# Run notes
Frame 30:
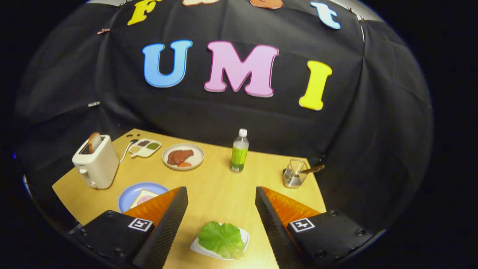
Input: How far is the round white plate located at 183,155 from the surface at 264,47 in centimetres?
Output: 69.1 cm.
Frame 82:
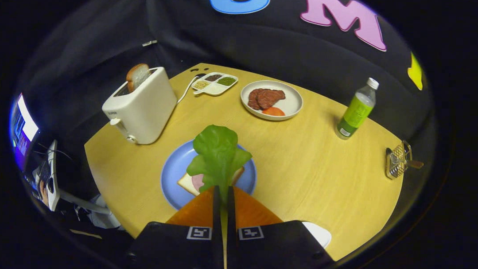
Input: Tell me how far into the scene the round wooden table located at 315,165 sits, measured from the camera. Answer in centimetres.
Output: 30.9 cm.
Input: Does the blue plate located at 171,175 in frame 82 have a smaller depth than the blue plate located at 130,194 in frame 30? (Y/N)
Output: Y.
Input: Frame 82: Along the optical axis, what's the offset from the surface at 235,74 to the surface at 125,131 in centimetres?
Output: -30.5 cm.
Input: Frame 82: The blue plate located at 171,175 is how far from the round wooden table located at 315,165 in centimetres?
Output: 32.8 cm.
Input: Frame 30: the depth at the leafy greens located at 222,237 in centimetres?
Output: 28.5 cm.
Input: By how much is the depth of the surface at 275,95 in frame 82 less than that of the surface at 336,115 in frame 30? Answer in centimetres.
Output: 25.0 cm.
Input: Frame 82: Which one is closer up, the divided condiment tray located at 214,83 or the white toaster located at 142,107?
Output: The white toaster.
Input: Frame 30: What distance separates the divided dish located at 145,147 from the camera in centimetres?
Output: 65.0 cm.
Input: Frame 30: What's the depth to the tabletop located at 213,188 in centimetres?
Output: 50.2 cm.
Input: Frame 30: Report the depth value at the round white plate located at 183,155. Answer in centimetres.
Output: 62.4 cm.
